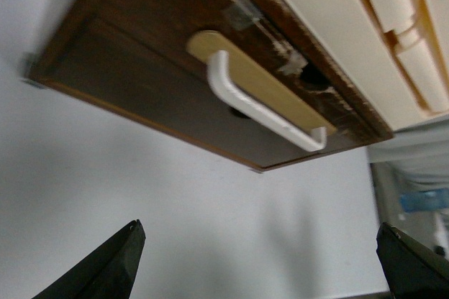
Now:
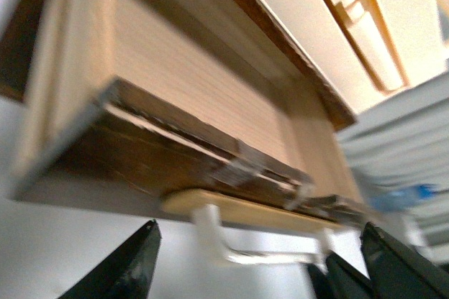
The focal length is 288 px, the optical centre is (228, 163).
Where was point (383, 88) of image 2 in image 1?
[427, 108]
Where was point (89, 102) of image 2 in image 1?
moved
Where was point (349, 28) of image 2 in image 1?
[399, 53]
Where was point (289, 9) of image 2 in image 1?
[335, 33]
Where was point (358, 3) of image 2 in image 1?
[413, 30]
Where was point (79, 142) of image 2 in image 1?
moved
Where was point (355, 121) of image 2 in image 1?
[393, 137]
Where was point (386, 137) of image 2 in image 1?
[429, 137]
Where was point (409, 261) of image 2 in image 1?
on the gripper
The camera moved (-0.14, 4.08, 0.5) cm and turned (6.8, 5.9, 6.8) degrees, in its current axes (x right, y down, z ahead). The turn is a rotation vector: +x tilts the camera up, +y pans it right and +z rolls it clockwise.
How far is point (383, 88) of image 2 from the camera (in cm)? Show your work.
In image 1: (427, 108)
Lens distortion: small
With the camera's turn undone = (427, 108) rotated by (-6.8, -5.9, -6.8) degrees = (378, 125)
Disparity in y = 125 - 88 = 37 px
Pixels from centre = 125 - 163 = -38 px
Depth = (focal length * move down - pixels from centre * move ahead) / disparity = (288 * 4.08 - (-38) * 0.5) / 37 = (1175.04 - (-19)) / 37 = 1194.04 / 37 = 32.3 cm
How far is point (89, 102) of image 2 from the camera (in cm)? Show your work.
In image 1: it moved, so can't triangulate
Depth ≈ 9.2 cm
